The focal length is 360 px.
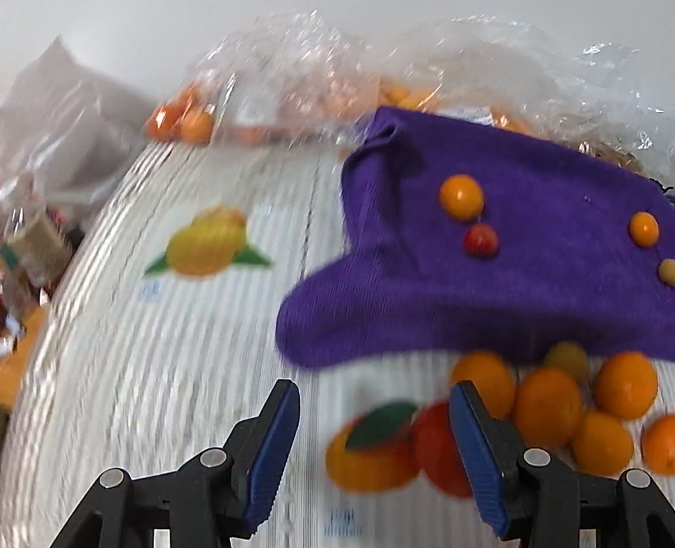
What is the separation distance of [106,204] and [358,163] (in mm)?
217

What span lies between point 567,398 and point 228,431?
0.16m

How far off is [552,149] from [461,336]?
0.24 meters

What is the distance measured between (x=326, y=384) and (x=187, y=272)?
114mm

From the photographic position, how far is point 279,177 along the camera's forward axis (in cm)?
27.9

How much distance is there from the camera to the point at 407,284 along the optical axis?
0.17 m

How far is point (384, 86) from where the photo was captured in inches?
12.25

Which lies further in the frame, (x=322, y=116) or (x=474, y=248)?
(x=322, y=116)

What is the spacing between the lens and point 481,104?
307 millimetres

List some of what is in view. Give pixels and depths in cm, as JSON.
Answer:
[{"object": "tablecloth", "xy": [176, 359], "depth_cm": 17.7}, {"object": "purple cloth", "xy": [527, 254], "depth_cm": 23.0}]

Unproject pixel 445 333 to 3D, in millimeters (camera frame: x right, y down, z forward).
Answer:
(55, 31, 177)

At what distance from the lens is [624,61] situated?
0.24 m

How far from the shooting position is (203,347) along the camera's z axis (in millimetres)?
183

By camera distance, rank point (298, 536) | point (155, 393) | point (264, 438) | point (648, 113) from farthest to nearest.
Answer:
point (648, 113), point (155, 393), point (298, 536), point (264, 438)

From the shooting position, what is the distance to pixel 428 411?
0.539ft

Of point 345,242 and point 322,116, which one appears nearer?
point 345,242

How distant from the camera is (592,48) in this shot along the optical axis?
0.26m

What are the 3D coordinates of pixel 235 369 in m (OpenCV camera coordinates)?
(-0.054, 0.048, 0.176)
